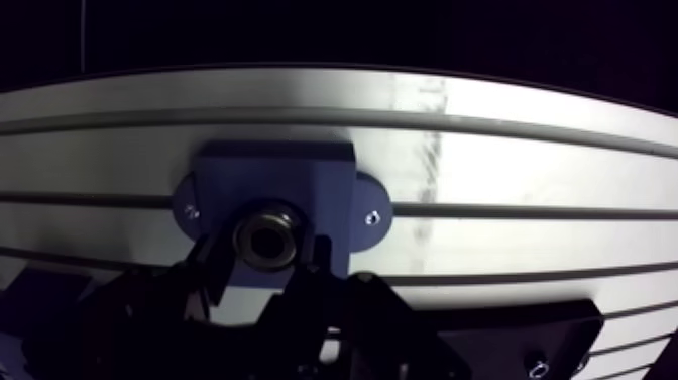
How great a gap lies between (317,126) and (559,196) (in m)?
0.149

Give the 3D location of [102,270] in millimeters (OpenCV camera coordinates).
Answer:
(-162, 48, 231)

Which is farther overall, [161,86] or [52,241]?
[52,241]

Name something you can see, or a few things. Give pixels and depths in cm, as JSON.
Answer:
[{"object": "shiny metal bearing", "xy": [266, 231], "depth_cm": 17.7}]

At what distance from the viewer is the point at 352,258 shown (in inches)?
8.79

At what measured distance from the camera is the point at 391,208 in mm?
198

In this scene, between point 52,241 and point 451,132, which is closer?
point 451,132

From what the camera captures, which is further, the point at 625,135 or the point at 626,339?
the point at 626,339

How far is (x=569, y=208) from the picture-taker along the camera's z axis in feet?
0.707

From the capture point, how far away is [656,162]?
19.4 centimetres

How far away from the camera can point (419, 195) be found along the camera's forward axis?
0.670ft

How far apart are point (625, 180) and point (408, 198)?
151 millimetres

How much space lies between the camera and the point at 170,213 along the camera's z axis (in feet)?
0.687

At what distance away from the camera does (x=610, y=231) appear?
0.218 m

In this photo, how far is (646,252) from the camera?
228mm

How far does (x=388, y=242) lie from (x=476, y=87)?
0.098 metres

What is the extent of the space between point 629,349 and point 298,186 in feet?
1.215

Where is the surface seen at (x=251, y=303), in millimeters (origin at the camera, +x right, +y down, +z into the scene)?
(-54, 67, 241)
